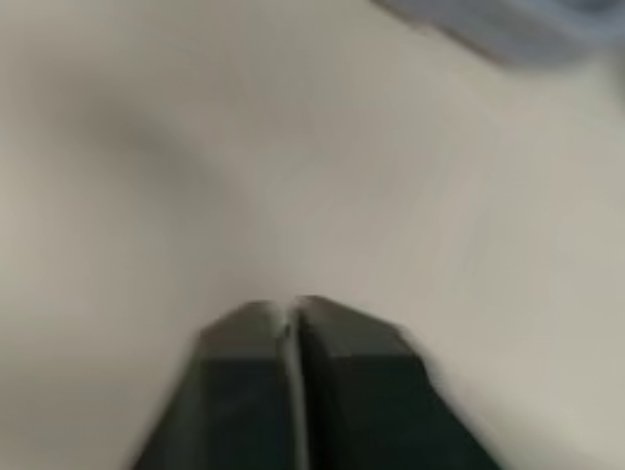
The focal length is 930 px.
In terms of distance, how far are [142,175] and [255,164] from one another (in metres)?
0.018

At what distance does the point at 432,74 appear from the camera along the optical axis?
15.6cm

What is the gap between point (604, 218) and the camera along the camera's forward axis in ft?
0.514

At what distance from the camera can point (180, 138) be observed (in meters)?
0.144

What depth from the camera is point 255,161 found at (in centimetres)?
14.6

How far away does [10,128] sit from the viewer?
0.454 ft

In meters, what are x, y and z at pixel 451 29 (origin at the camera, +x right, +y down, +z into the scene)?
(0.022, -0.033, 0.154)

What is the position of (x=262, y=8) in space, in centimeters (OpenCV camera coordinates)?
(-0.8, -3.7, 15.3)

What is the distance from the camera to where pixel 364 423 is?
72mm

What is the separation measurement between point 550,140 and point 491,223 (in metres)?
0.018

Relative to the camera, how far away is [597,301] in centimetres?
15.3

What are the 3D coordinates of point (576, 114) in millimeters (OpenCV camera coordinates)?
(44, -20, 160)

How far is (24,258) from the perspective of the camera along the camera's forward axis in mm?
134

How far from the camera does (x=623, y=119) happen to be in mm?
162

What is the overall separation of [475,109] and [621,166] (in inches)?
1.03
